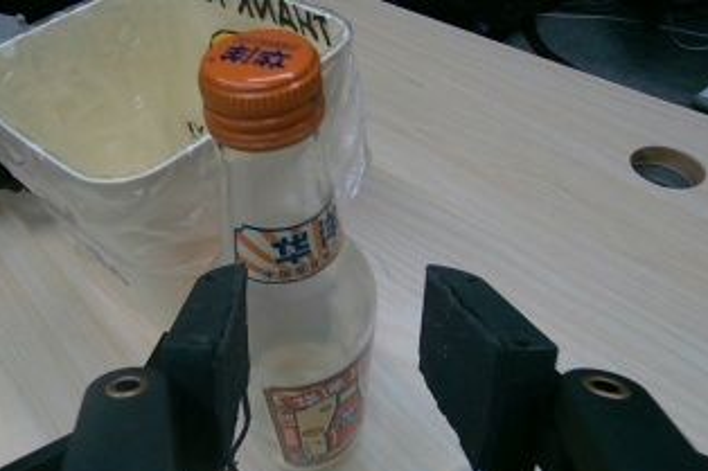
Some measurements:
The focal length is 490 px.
40 millimetres of clearance, enough for the orange cap at [262, 66]? -> yes
Straight-line distance, the orange cap at [262, 66] to the labelled bottle at [312, 285] (mm)? -> Close to 60 millimetres.
When you look at this picture and think about how far things are from the camera, which would you say is nearer, the orange cap at [262, 66] or the labelled bottle at [312, 285]? -> The orange cap is nearer the lens.
